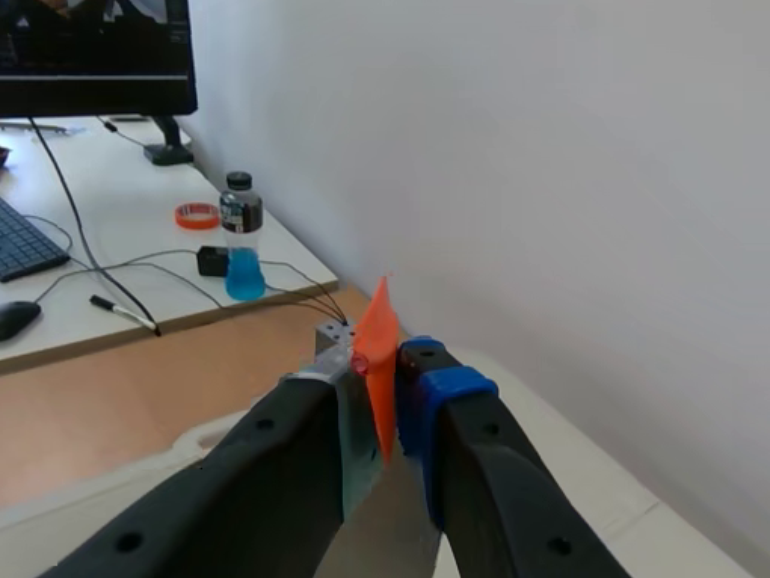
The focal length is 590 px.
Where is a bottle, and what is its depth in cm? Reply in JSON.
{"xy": [240, 204], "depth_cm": 95.4}
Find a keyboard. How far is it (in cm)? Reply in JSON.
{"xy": [9, 246], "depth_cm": 106.1}
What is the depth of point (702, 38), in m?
0.542
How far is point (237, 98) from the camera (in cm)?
134.4
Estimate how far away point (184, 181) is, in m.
1.412
